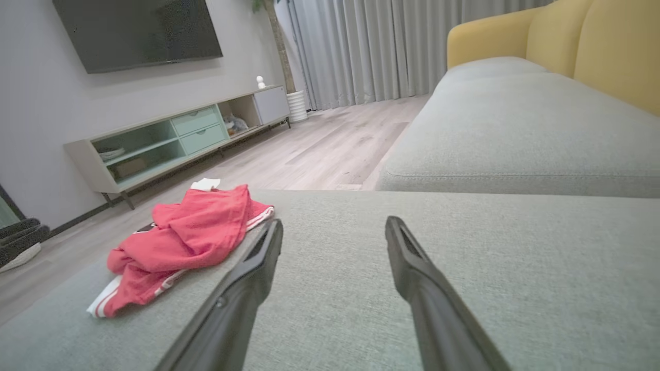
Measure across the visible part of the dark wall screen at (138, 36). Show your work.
Physical size: about 120.5 cm
Opposite edges: (68, 36), (216, 36)
Size in the image = 216 - 68 = 148 px
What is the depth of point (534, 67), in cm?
128.6
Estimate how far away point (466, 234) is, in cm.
24.0
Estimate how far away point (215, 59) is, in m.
2.565
